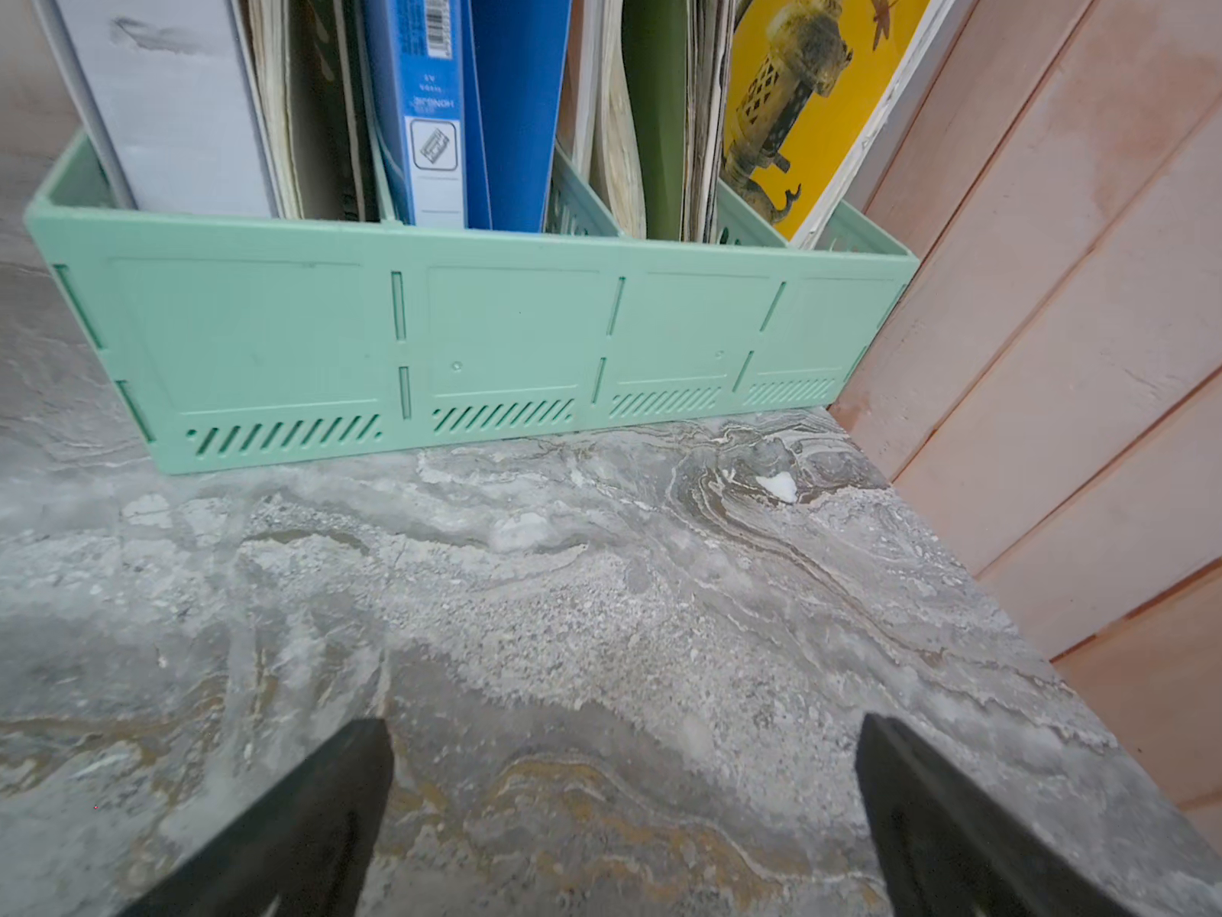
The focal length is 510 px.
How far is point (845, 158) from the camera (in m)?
0.260
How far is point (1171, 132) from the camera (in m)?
0.206
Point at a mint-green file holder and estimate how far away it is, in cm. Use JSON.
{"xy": [282, 338], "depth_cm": 16.8}
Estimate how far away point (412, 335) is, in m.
0.183
